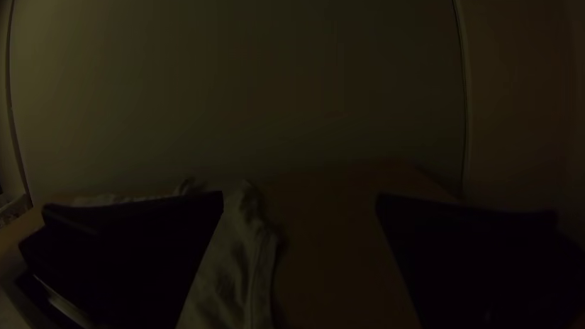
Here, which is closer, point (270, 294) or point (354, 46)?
point (270, 294)

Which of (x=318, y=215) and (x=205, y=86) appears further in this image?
(x=205, y=86)

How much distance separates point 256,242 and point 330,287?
13.2cm

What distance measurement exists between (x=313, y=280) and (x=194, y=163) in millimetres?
458

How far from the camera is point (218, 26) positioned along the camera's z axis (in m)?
0.489

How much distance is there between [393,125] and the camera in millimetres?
580

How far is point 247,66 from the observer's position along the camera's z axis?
0.523 m

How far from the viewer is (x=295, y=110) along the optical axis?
56.1cm

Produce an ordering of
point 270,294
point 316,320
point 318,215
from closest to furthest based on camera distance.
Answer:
point 316,320, point 270,294, point 318,215

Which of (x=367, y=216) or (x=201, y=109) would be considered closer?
(x=367, y=216)

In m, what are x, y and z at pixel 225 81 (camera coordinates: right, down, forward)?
(-0.158, -0.191, 0.533)

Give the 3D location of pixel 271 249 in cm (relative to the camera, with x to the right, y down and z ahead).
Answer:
(-2.9, 11.4, 31.2)

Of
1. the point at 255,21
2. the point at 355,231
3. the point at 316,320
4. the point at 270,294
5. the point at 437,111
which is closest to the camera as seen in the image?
the point at 316,320

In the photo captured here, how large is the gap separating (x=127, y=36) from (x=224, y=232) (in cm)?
57.2

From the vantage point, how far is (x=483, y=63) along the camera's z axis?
1.624 ft

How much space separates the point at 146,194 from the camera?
565mm

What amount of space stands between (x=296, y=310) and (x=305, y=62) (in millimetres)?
494

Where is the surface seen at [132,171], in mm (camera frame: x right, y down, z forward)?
(-462, 34, 599)

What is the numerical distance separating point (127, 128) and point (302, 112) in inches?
18.98

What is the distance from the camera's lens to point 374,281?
0.230 metres

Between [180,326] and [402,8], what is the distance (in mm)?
748

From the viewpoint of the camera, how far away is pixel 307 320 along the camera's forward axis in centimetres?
19.9

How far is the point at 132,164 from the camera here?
0.592m
